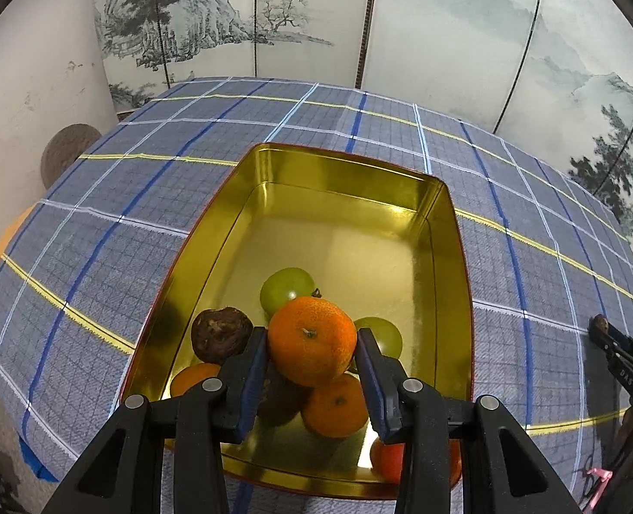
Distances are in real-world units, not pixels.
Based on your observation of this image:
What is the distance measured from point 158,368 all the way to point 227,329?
0.169 feet

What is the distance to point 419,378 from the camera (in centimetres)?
15.9

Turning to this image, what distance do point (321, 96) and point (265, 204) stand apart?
1.055 ft

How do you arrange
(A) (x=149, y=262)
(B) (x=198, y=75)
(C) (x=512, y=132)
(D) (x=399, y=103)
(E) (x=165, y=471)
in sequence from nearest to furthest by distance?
(E) (x=165, y=471) → (A) (x=149, y=262) → (D) (x=399, y=103) → (C) (x=512, y=132) → (B) (x=198, y=75)

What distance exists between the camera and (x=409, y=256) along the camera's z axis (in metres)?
0.22

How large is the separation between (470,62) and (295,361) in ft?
3.02

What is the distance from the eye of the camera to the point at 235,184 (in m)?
0.20

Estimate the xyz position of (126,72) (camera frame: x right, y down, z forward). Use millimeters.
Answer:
(-1031, -1027, 904)

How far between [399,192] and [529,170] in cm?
38.9

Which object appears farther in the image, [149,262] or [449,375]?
[149,262]

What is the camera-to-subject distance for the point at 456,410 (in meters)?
0.06

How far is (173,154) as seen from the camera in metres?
0.29

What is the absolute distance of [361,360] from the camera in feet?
0.32

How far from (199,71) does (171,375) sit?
1.31 meters

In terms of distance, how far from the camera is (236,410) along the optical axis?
64 millimetres

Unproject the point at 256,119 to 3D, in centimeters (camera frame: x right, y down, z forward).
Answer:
(-8.9, -20.8, 35.5)

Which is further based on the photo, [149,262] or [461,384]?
[149,262]

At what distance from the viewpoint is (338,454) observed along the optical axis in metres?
0.13

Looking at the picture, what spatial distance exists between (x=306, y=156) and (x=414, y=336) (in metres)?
0.17

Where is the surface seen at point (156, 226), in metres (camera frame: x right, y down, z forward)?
(-0.153, -0.030, 0.220)

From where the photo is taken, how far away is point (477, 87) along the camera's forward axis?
1.984 feet

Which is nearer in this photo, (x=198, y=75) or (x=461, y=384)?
(x=461, y=384)

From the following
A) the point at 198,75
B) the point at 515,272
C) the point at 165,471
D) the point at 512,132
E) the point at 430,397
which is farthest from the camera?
the point at 198,75
